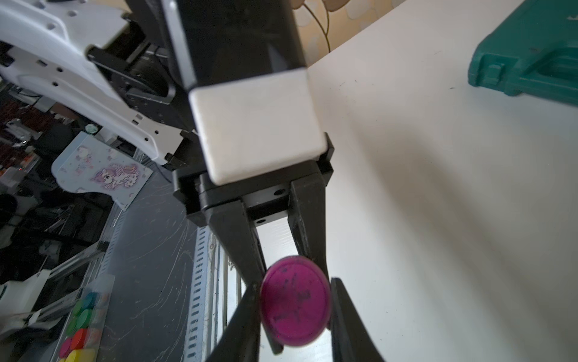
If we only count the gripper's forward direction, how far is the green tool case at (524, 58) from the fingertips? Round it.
22 centimeters
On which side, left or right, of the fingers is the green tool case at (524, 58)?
right
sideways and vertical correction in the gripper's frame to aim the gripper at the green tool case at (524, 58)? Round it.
28 centimeters right, then 10 centimeters up
